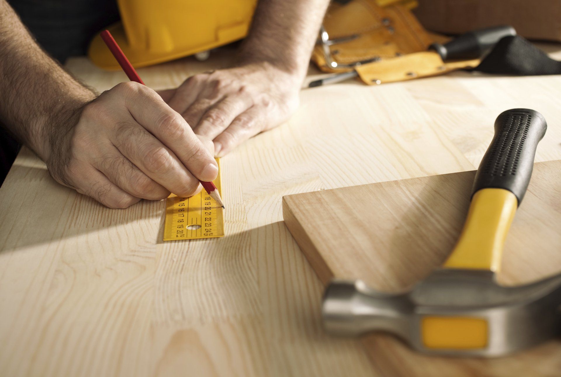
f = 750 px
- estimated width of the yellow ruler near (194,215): 4cm
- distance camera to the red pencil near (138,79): 51cm
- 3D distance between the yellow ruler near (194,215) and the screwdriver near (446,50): 33cm
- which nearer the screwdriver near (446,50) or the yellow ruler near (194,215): The yellow ruler
